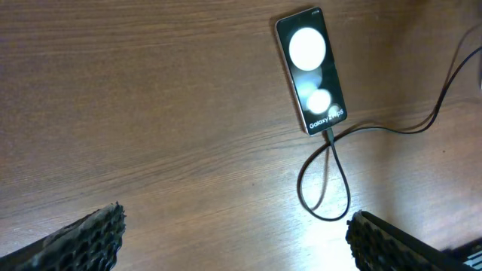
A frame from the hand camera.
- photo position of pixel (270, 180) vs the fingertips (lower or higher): Higher.
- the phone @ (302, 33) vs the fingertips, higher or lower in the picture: Higher.
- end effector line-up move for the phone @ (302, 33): Right by 8.0cm, up by 5.2cm.
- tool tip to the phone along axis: 27.8cm.
